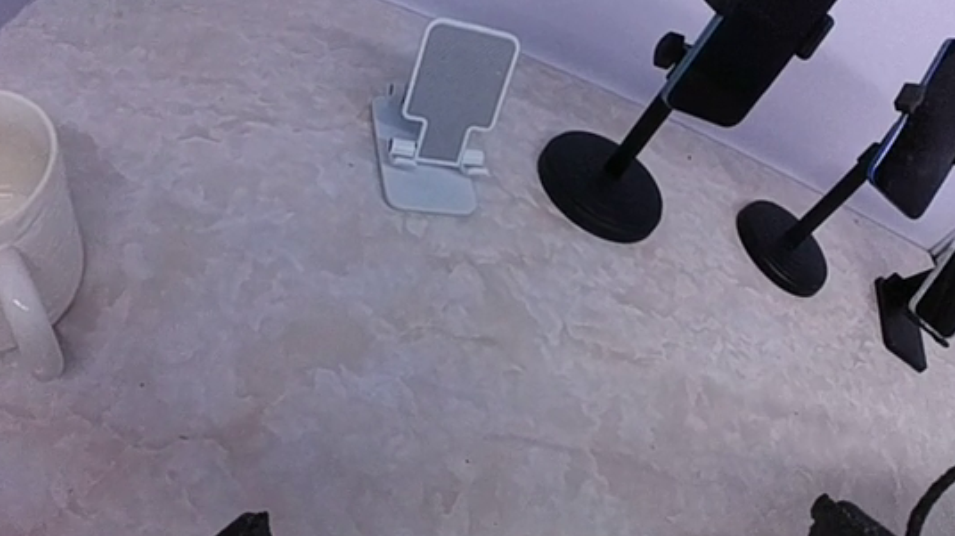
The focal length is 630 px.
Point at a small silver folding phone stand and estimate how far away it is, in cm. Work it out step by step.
Location: (462, 70)
Edge pixels: (411, 210), (460, 23)
Apparent span = √((460 − 411)² + (210 − 23)²) = 193 px
True span ≈ 12.6 cm
Distance = focal length × true span ÷ apparent span = 630 × 12.6 ÷ 193 = 41.1 cm
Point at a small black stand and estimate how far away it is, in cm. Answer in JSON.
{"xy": [779, 243], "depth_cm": 58.4}
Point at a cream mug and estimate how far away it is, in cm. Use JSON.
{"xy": [24, 239], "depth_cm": 19.8}
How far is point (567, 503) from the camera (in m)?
0.325
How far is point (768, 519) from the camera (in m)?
0.377
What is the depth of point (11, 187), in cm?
25.3
